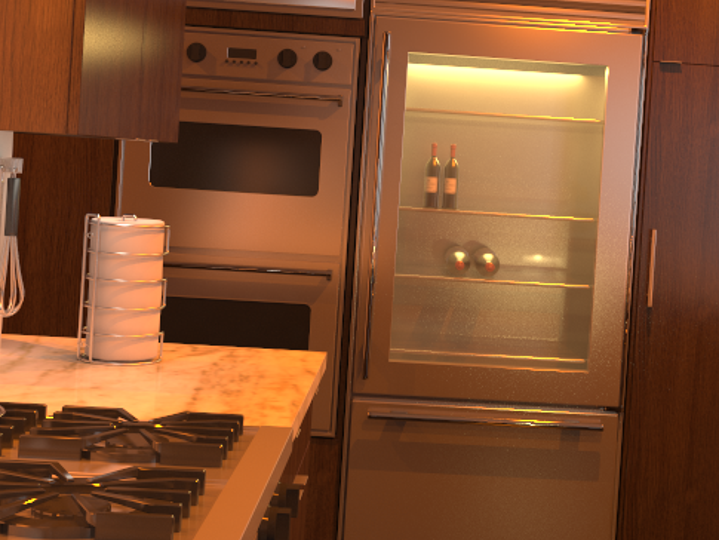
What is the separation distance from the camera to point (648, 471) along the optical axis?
434 centimetres

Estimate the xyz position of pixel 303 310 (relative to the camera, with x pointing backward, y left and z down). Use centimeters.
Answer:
(-434, 18, 13)

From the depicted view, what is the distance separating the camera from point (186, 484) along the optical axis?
1.71 metres

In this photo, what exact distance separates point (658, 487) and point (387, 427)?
92cm

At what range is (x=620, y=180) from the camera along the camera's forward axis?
13.9ft

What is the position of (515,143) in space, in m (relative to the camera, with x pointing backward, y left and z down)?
(-4.27, -0.51, -0.41)

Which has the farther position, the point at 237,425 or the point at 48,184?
the point at 48,184

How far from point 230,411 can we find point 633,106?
7.66 ft

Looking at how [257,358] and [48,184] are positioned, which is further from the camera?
[48,184]

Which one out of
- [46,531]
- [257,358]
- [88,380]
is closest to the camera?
[46,531]

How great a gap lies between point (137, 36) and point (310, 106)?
1.76m

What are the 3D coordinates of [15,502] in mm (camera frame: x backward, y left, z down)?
(-1575, 391, 264)

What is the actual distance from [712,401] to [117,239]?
2343 millimetres

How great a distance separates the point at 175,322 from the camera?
436 cm

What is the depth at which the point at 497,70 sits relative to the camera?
4255 mm

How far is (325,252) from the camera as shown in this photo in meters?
4.31

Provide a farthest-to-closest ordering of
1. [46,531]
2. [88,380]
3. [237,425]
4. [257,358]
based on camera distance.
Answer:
[257,358], [88,380], [237,425], [46,531]

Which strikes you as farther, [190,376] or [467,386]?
[467,386]

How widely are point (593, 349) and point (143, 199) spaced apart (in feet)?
5.06

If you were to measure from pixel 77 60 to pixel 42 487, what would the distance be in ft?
2.46

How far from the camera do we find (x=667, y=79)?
4.23 metres

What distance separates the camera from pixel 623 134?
4.23 m

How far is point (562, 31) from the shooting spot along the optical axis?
13.8 ft
